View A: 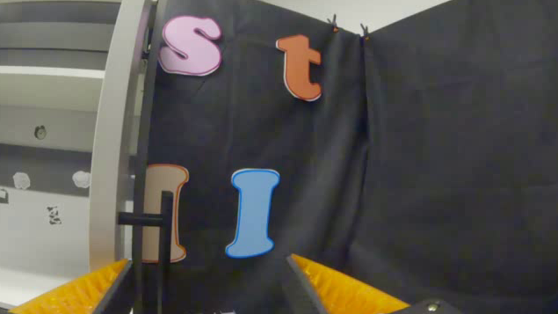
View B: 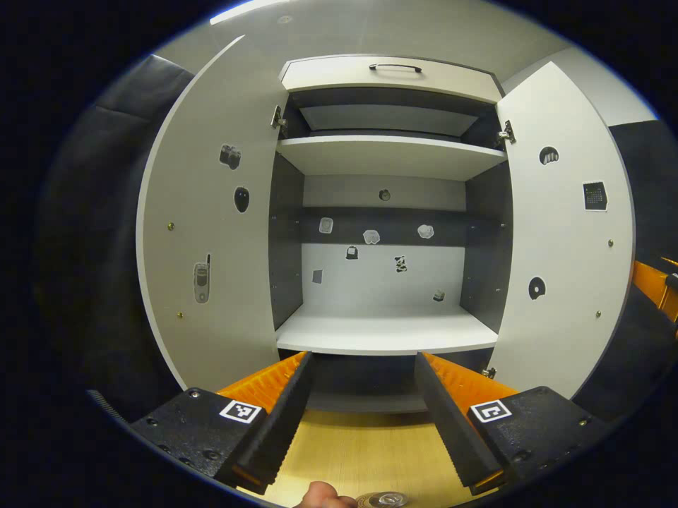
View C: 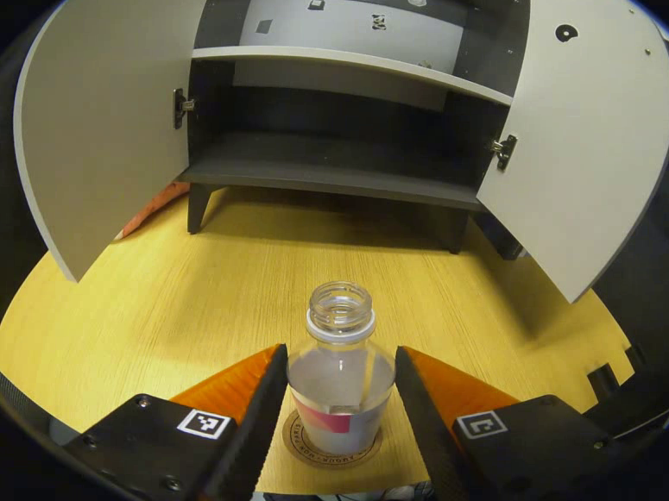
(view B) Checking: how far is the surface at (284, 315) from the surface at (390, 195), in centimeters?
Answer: 45.4 centimetres
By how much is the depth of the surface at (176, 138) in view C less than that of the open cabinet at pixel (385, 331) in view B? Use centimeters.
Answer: 17.2 centimetres
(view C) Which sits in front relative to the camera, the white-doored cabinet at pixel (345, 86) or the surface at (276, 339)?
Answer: the surface at (276, 339)
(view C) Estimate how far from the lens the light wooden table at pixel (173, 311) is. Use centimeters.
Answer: 28.3 centimetres
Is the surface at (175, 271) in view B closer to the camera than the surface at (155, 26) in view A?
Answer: yes
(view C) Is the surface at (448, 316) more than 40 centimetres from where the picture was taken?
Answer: no
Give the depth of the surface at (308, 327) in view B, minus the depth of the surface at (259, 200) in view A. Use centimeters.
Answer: -31.2 centimetres
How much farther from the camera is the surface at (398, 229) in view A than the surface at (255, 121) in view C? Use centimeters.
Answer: 33.3 centimetres
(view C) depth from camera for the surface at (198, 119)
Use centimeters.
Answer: 31.4 centimetres
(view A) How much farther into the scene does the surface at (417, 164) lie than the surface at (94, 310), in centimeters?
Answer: 72.7 centimetres
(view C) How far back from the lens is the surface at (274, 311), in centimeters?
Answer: 30.7 centimetres
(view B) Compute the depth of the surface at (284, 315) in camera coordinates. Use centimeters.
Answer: 49.5 centimetres
